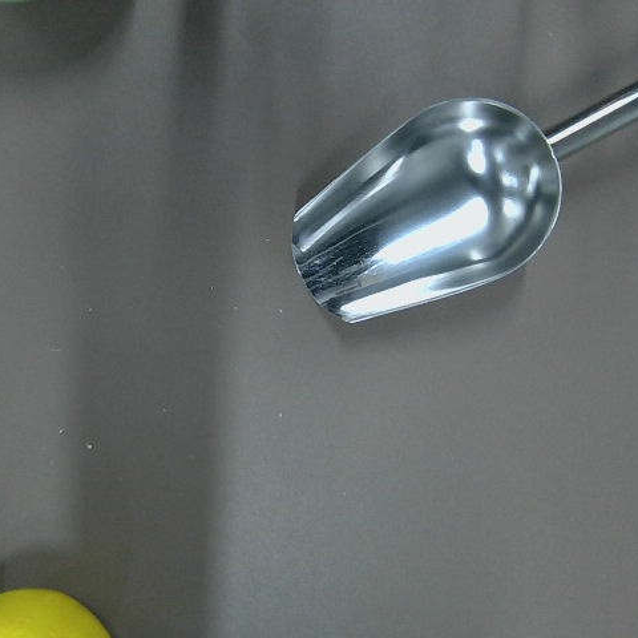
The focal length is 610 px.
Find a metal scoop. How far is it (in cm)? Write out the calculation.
Position in the image: (432, 214)
Edges: (487, 100), (539, 248)
Size in pixels = √((539 − 487)² + (248 − 100)²) = 157 px
Physical size ≈ 8.3 cm
Distance = focal length × physical size ÷ size in pixels = 610 × 8.3 ÷ 157 = 32.2 cm
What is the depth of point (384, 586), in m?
0.380
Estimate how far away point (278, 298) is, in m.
0.373
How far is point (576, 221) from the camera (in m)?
0.368
